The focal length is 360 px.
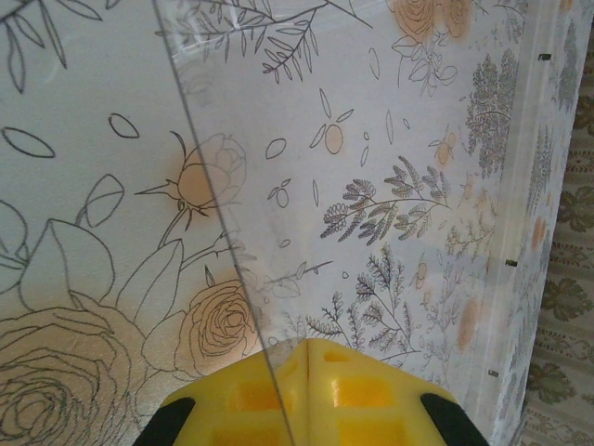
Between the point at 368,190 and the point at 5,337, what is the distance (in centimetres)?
11.0

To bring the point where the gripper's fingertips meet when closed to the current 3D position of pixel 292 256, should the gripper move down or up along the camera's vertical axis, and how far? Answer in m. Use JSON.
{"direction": "up", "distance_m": 0.024}

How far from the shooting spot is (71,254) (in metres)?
0.065

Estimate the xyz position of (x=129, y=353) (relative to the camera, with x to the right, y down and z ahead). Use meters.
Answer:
(-0.036, 0.028, 0.076)

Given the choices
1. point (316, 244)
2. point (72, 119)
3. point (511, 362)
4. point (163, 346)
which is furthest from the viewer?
point (511, 362)

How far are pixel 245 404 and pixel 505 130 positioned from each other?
0.261 meters

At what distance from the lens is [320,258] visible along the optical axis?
120 millimetres

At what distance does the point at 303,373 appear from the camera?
0.072 meters

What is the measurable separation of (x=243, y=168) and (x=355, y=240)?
5.8 centimetres

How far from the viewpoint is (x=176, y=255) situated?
81mm

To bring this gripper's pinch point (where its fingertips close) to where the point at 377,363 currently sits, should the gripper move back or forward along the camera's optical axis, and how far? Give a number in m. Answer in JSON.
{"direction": "back", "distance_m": 0.018}

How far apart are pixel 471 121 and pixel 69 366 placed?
211mm

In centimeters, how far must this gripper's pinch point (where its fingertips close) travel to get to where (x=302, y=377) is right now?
2.4

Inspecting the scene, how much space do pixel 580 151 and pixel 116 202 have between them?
0.654 metres

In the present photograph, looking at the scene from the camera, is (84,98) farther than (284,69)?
No

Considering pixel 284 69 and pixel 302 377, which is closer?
pixel 302 377

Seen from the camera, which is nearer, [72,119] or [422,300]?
[72,119]

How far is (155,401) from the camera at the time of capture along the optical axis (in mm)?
83

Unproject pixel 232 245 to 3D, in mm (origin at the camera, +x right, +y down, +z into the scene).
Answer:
(-17, 6, 92)

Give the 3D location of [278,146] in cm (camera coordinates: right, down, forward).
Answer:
(-0.6, -2.1, 9.9)

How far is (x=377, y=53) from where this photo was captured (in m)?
0.125

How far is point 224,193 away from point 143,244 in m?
0.022

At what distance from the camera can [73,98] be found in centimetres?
6.2

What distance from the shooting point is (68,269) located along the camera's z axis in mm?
65

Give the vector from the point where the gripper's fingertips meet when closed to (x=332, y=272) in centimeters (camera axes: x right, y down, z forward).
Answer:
(1.0, -1.7, 3.2)

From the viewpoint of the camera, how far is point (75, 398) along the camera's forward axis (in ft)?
0.229

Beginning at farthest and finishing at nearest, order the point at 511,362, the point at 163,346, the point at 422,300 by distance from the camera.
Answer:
the point at 511,362 > the point at 422,300 > the point at 163,346
